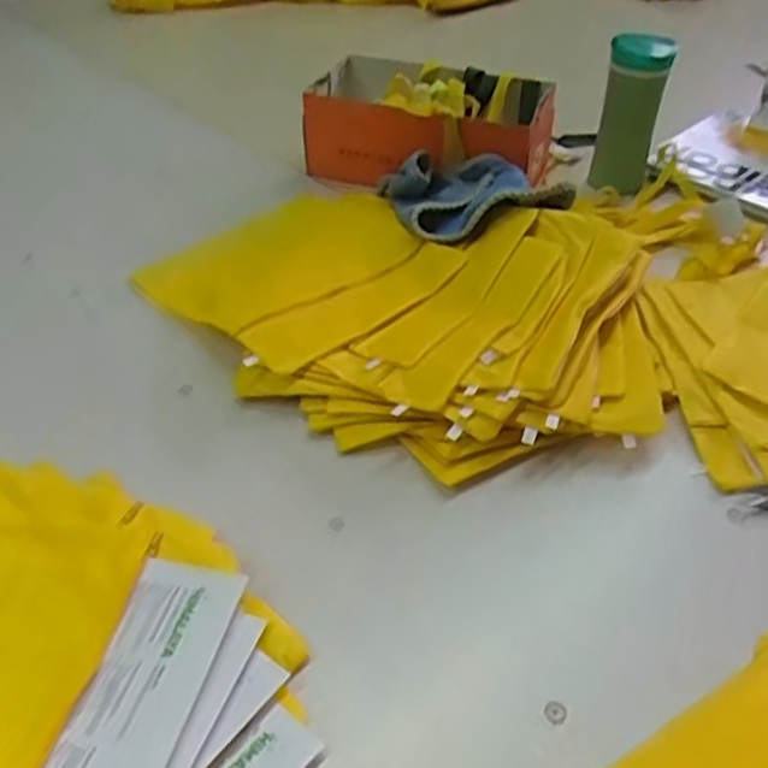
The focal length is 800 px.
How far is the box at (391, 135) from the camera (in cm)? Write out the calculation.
Edge pixels: (303, 113), (551, 140)
Real span ≈ 32.4 cm
Apparent span = √((551 - 303)² + (140 - 113)²) = 249 px
Depth = focal length × real span / apparent span = 800 × 32.4 / 249 = 104.1 cm
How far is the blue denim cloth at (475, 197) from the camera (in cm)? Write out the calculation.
Edge pixels: (377, 192), (575, 199)
Real span ≈ 22.8 cm
Apparent span = √((575 - 377)² + (199 - 192)²) = 198 px
Depth = focal length × real span / apparent span = 800 × 22.8 / 198 = 92.1 cm
